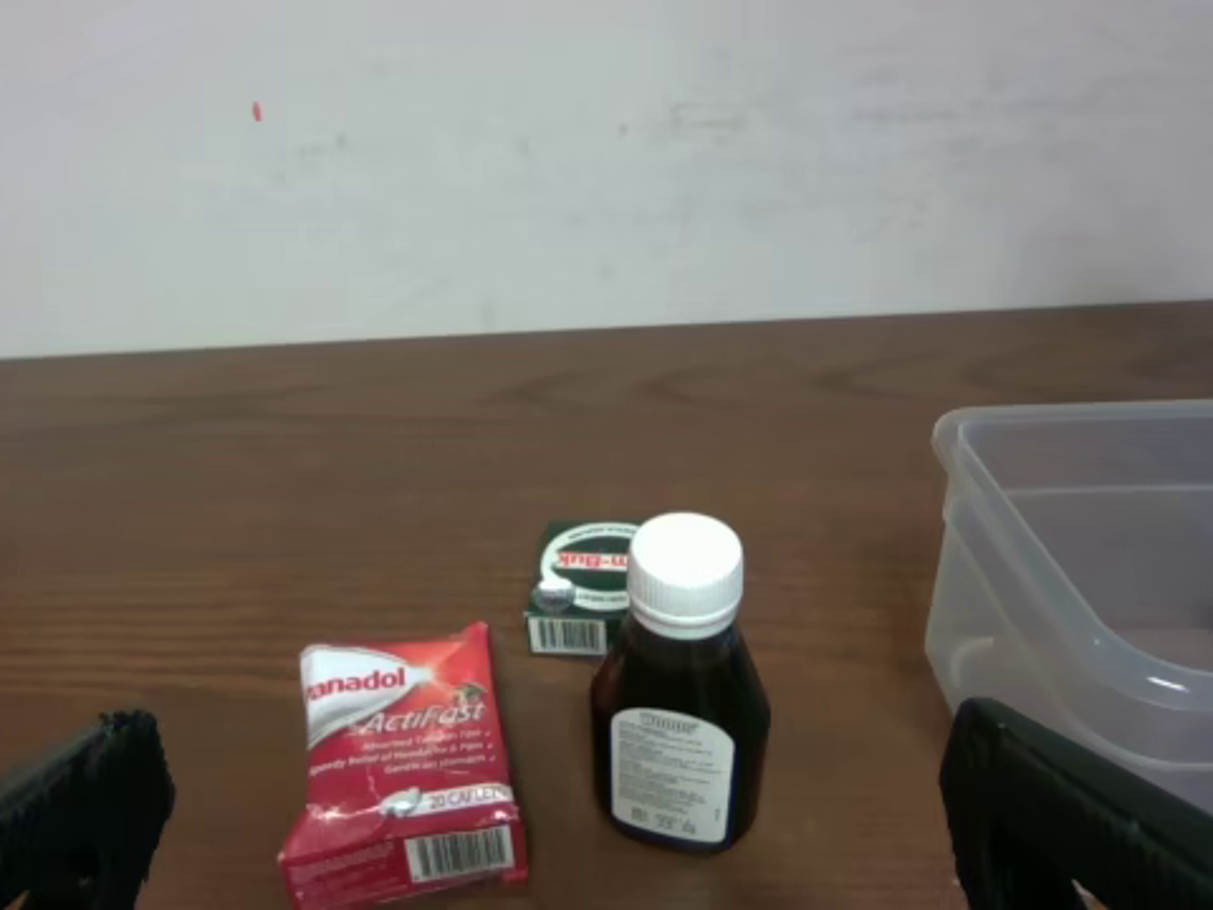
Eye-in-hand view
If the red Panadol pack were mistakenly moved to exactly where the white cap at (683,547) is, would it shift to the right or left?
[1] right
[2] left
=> 1
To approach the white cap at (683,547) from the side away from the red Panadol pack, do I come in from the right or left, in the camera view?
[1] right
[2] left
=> 1
